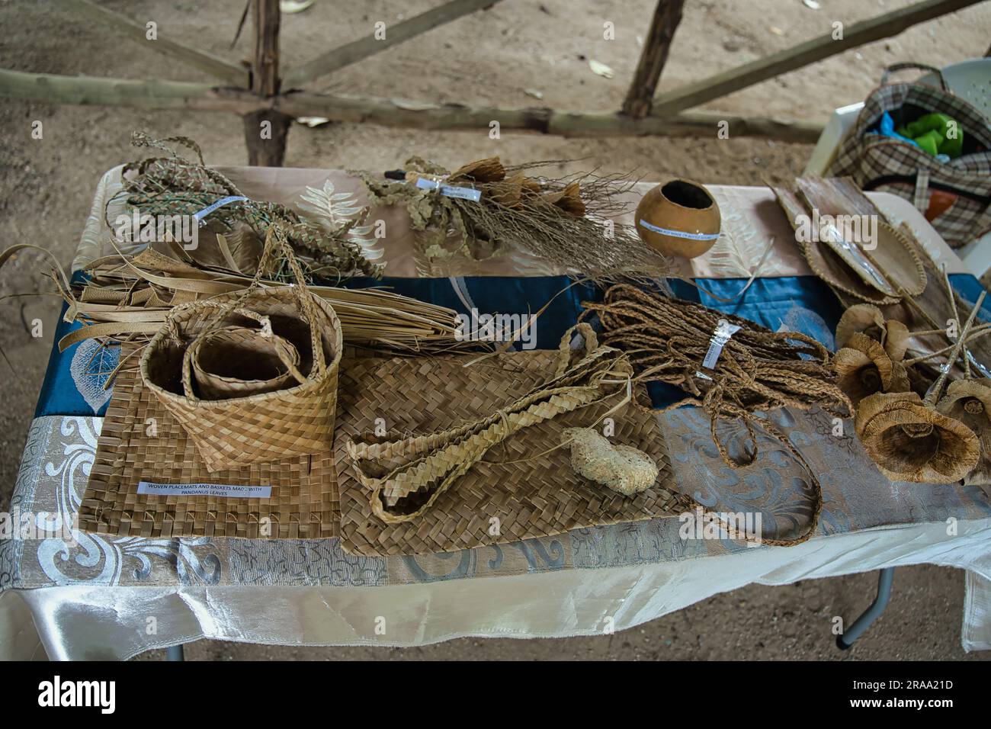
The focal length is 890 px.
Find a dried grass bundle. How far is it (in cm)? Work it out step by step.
Pixel: (187, 282)
Opposite edges: (56, 282), (475, 344)
Apparent span = sqrt((475 - 56)^2 + (344 - 282)^2) = 424 px
Real span ≈ 55.2 cm
Distance from the camera = focal length * real span / apparent span = 890 * 55.2 / 424 = 115.9 cm
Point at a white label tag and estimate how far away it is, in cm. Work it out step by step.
Pixel: (204, 490)
Opposite edges: (138, 487), (271, 492)
Apparent span = sqrt((271 - 138)^2 + (492 - 487)^2) = 133 px
Real span ≈ 15.5 cm
Distance from the camera = focal length * real span / apparent span = 890 * 15.5 / 133 = 103.7 cm
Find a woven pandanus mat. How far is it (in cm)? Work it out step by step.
Pixel: (492, 479)
Opposite edges: (337, 435), (694, 503)
Apparent span = sqrt((694 - 337)^2 + (503 - 435)^2) = 363 px
Real span ≈ 45.2 cm
Distance from the camera = focal length * real span / apparent span = 890 * 45.2 / 363 = 110.8 cm
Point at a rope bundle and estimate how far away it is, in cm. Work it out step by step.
Pixel: (732, 375)
Opposite edges: (587, 302), (848, 416)
Apparent span = sqrt((848 - 587)^2 + (416 - 302)^2) = 285 px
Real span ≈ 40.2 cm
Distance from the camera = focal length * real span / apparent span = 890 * 40.2 / 285 = 125.5 cm
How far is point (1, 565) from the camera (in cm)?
101.8
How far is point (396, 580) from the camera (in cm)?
106.1
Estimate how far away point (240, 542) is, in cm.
104.7
